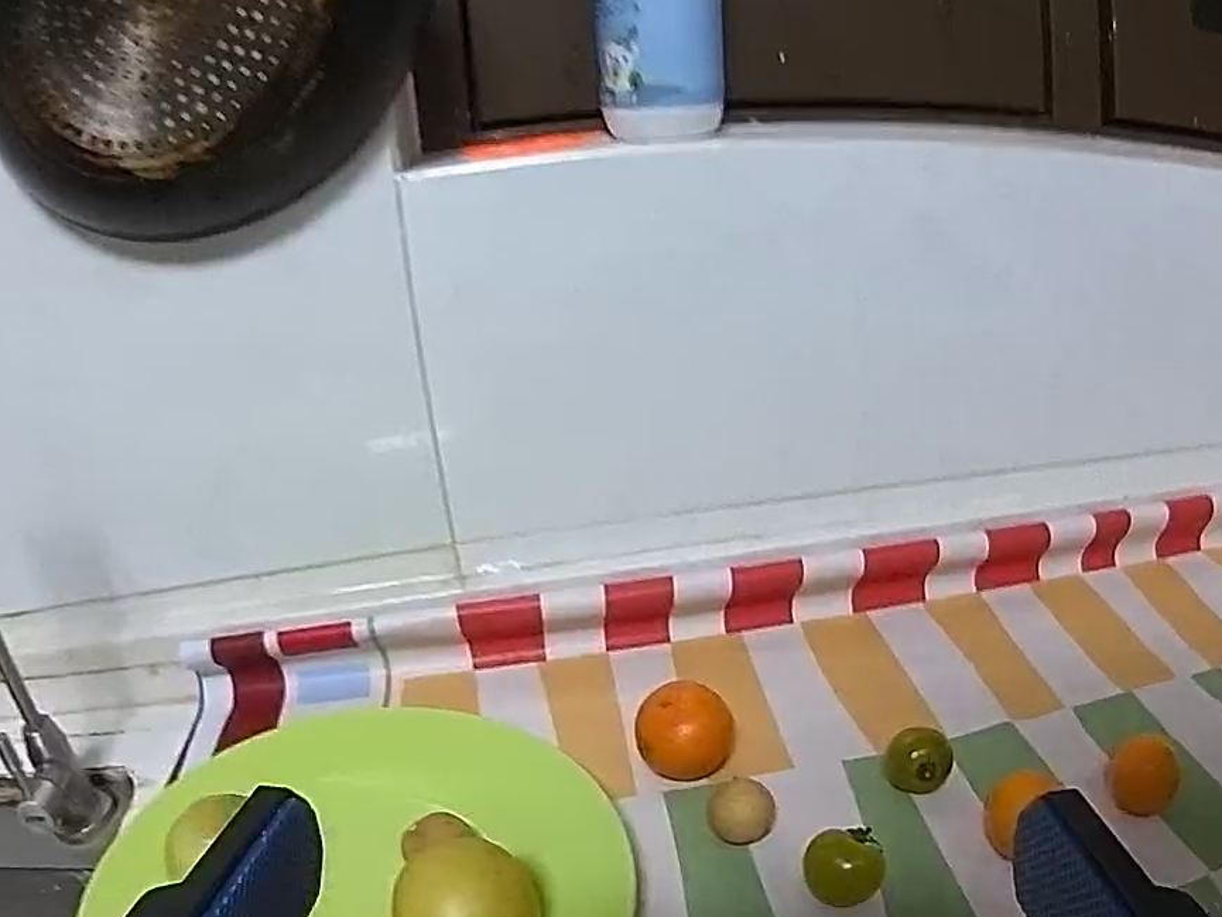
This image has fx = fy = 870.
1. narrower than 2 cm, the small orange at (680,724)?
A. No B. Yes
A
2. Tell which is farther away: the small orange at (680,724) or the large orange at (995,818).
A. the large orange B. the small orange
B
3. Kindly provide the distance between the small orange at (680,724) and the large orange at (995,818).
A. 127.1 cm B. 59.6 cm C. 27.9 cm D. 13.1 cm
D
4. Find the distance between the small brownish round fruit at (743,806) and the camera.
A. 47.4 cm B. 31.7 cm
B
